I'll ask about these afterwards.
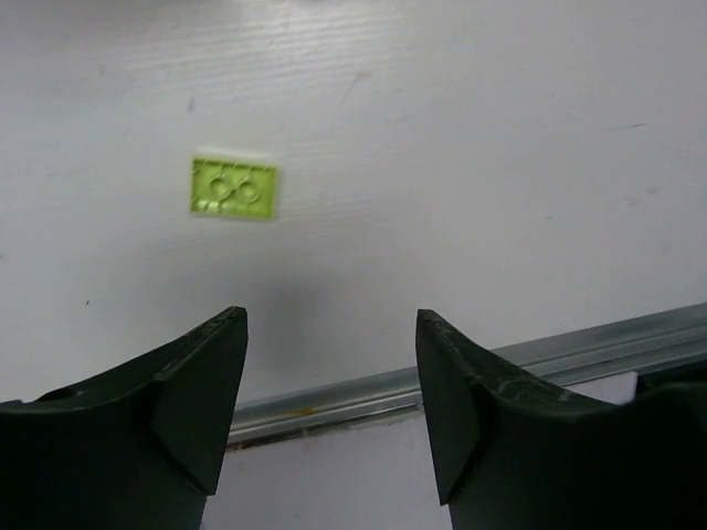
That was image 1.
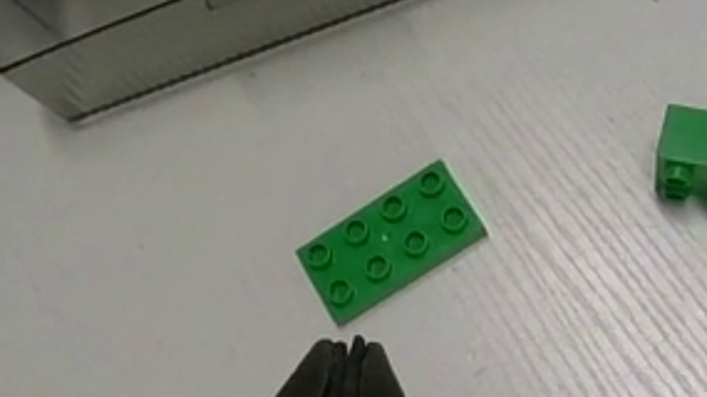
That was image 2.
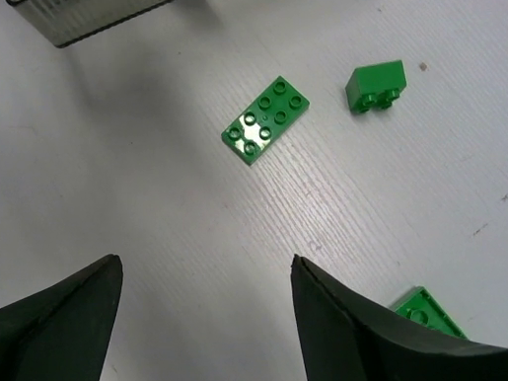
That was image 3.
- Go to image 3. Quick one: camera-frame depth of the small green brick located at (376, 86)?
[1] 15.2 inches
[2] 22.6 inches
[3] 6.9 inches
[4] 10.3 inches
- 4
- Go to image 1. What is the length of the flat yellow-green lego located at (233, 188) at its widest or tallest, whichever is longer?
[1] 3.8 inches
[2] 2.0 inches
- 2
